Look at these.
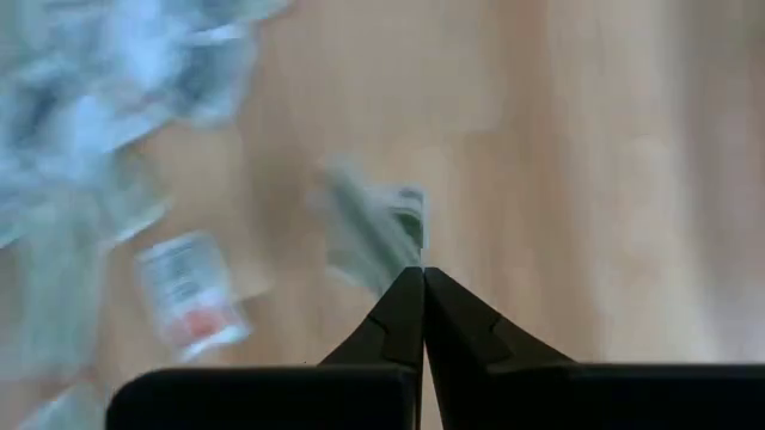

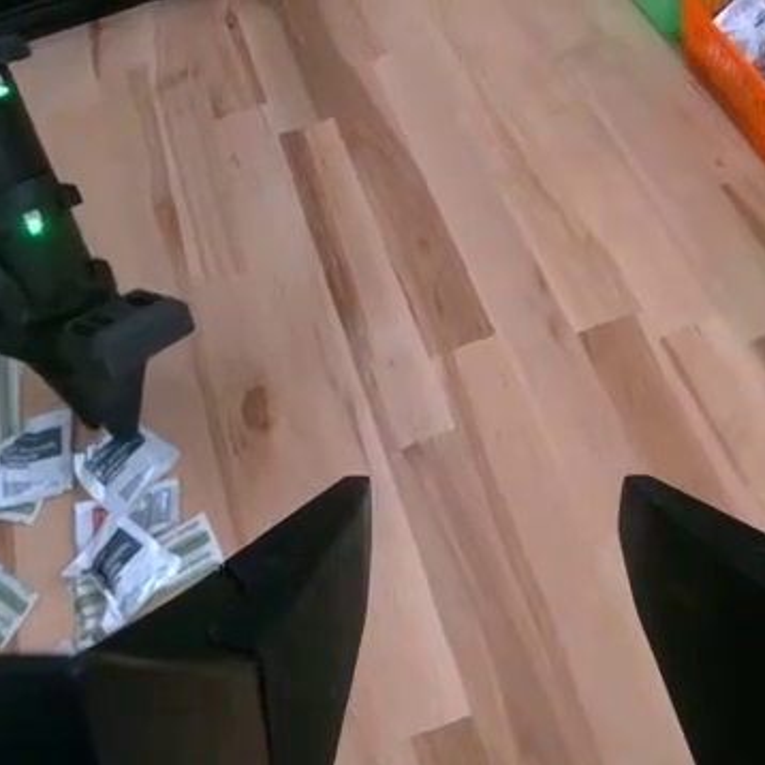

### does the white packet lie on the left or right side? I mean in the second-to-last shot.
left

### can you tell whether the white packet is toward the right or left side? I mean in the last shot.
left

